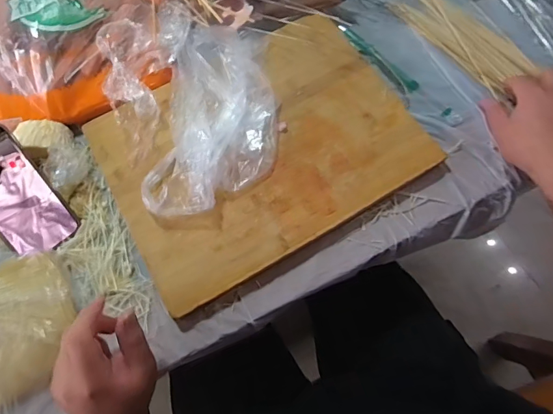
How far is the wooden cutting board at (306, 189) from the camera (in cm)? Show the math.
Endpoints: (130, 236), (391, 87)
Actual size ≈ 38.3 cm
Apparent size = √((391 - 130)² + (236 - 87)²) = 301 px
Focal length ≈ 420 px
Depth = focal length × actual size / apparent size = 420 × 38.3 / 301 = 53.4 cm
